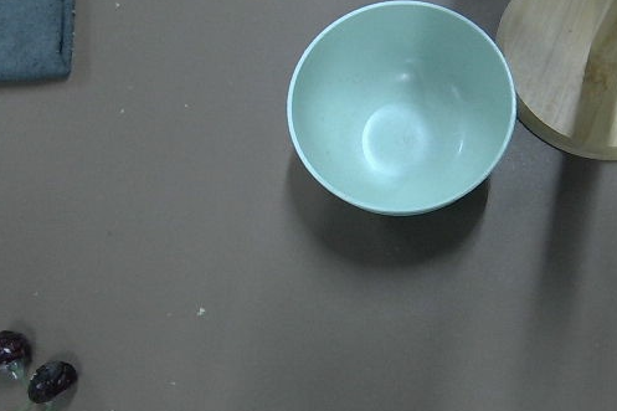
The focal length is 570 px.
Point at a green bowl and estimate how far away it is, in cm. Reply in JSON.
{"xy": [401, 98], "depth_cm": 38.3}
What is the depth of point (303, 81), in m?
0.346
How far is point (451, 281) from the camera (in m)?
0.370
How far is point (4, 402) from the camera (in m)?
0.372
